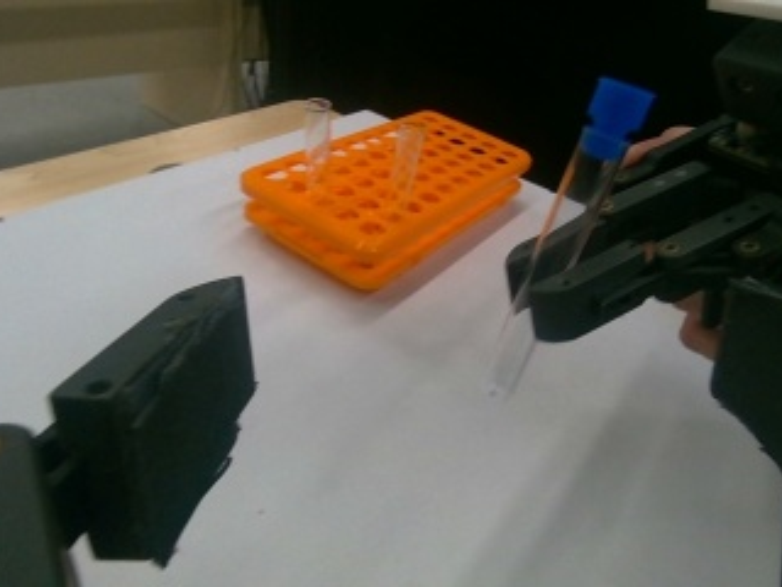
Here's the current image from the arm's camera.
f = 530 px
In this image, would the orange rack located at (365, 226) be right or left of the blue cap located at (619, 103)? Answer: left
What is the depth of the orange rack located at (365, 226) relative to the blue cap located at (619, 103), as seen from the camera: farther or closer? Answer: farther
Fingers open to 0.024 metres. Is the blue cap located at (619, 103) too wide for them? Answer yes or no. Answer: no
